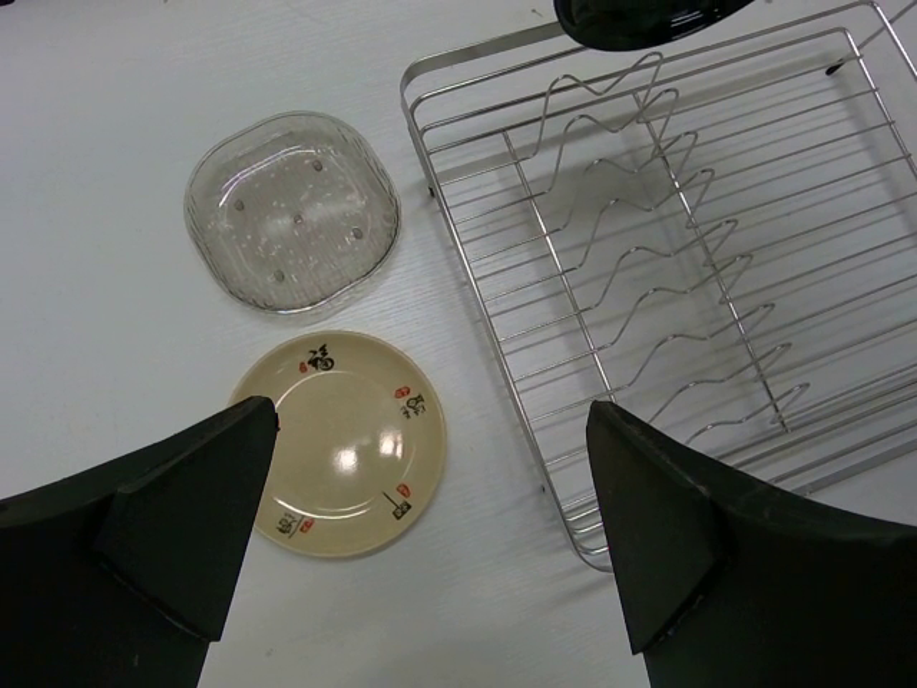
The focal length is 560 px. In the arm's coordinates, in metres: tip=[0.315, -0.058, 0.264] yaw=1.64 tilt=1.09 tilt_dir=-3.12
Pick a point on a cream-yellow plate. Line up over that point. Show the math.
Cream-yellow plate: pixel (340, 440)
Where the gripper would land: (410, 446)
Gap right in the image ≈ -0.049 m
Gap up in the image ≈ 0.003 m
Image right, in the arm's axes = (cos(yaw), sin(yaw)) = (cos(1.64), sin(1.64)) = (-0.069, 0.998)
Image up, in the arm's axes = (-sin(yaw), cos(yaw)) = (-0.998, -0.069)
Move = gap right * image right + gap up * image up = -0.049 * (-0.069, 0.998) + 0.003 * (-0.998, -0.069) = (0.000, -0.049) m
Target = tip + move = (0.315, -0.058) + (0.000, -0.049) = (0.315, -0.107) m
Length of the move = sqrt(0.000^2 + (-0.049)^2) = 0.049 m
Lined up before moving (within 0.02 m)? 0.049 >= 0.02, so no
